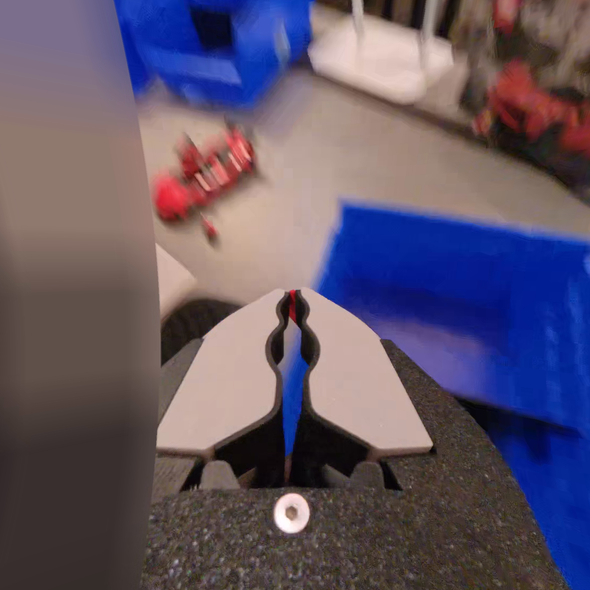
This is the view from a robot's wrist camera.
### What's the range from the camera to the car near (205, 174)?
44.0 cm, roughly.

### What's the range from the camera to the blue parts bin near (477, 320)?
31.6 cm, roughly.

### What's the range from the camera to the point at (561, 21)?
33.7 cm, roughly.

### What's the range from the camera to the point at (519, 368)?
27.7 cm, roughly.

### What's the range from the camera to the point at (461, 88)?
47.3 cm, roughly.

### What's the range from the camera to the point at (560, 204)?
38.0 cm, roughly.

